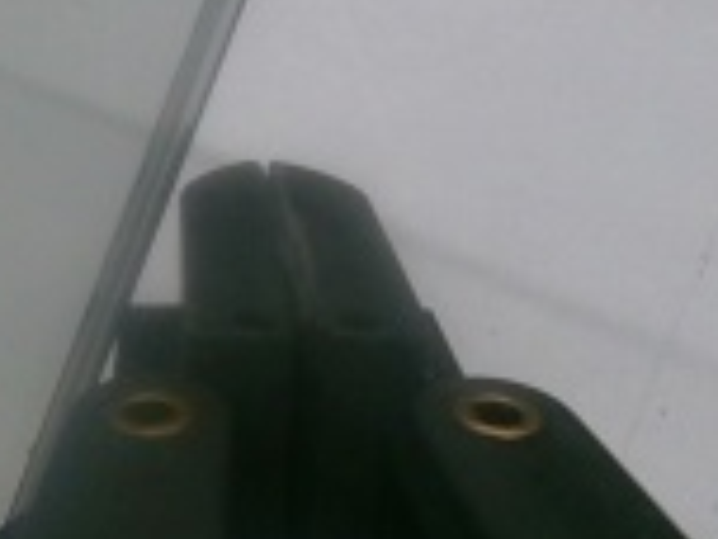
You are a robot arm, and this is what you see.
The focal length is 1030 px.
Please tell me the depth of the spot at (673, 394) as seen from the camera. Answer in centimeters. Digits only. 18.6
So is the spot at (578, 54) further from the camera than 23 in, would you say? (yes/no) no
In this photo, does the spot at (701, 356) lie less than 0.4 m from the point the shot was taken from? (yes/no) yes
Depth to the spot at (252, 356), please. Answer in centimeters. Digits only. 7.8
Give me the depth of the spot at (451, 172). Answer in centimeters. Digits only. 22.1
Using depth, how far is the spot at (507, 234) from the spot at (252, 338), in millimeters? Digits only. 138
